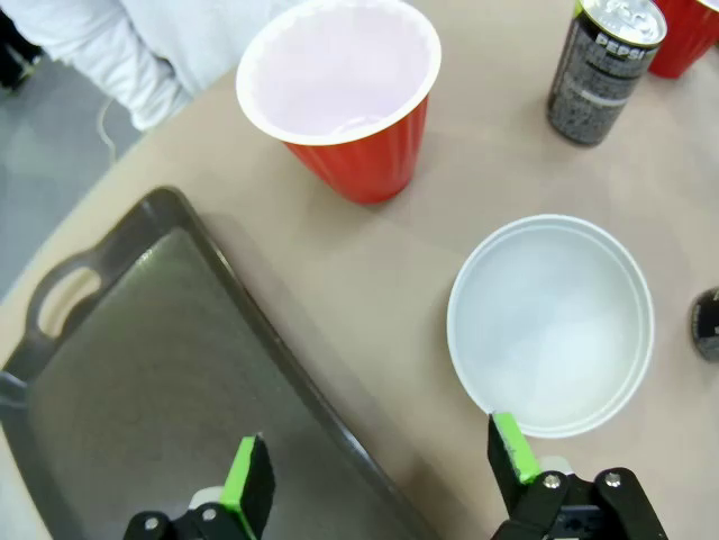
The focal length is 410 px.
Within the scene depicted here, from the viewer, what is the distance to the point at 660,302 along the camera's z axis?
0.219 meters

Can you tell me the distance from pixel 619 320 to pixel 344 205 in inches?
7.40

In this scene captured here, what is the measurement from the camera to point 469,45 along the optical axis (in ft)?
0.931

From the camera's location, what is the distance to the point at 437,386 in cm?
23.3

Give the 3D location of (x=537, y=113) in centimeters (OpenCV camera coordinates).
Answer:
(13.0, -11.9, 26.2)

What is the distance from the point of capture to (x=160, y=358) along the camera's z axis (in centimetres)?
26.2

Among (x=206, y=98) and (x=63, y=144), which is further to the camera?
(x=63, y=144)

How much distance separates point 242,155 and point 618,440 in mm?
329

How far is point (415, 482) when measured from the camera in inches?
8.74

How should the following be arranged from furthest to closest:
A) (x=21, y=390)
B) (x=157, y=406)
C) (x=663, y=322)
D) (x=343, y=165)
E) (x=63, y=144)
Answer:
(x=63, y=144), (x=21, y=390), (x=157, y=406), (x=663, y=322), (x=343, y=165)

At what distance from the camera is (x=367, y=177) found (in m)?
0.214

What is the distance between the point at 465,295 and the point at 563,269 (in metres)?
0.068

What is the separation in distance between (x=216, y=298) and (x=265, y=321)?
2.18 inches

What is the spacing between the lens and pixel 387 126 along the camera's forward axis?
16.1cm

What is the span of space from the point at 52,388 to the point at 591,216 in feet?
1.464

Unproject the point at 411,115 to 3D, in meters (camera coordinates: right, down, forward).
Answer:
(0.023, -0.071, 0.169)

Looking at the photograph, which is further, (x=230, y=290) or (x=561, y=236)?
(x=230, y=290)

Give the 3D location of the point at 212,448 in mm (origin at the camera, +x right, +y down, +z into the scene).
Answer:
(-97, 114, 242)

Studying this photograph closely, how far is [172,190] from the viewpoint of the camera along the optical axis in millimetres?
262

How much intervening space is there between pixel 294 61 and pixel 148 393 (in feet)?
0.781

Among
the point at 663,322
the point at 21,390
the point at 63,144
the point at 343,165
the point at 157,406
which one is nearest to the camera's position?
the point at 343,165

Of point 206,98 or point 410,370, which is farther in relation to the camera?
point 206,98

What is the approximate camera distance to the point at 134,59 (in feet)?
1.057
